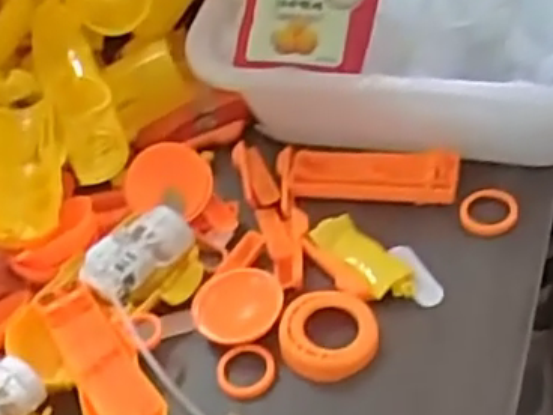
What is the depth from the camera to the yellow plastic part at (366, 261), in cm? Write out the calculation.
Edge pixels: (317, 222), (406, 297)
Real size parallel to the image plane ≈ 7.2 cm
Size in the image = sqrt((406 - 317)^2 + (297 - 222)^2) = 116 px
Focal length ≈ 840 px
Depth = focal length * real size / size in the image = 840 * 7.2 / 116 = 52.1 cm
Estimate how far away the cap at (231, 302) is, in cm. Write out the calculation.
Edge pixels: (190, 306), (283, 306)
Real size parallel to the image plane ≈ 5.7 cm
Size in the image = 283 - 190 = 93 px
Depth = focal length * real size / size in the image = 840 * 5.7 / 93 = 51.5 cm
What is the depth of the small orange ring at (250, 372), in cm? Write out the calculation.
Edge pixels: (215, 372), (277, 372)
Real size parallel to the image plane ≈ 3.7 cm
Size in the image = 277 - 215 = 62 px
Depth = focal length * real size / size in the image = 840 * 3.7 / 62 = 50.1 cm
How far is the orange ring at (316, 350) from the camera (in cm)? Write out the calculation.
Edge pixels: (277, 336), (380, 336)
Real size parallel to the image plane ≈ 6.0 cm
Size in the image = 380 - 277 = 103 px
Depth = focal length * real size / size in the image = 840 * 6.0 / 103 = 48.9 cm
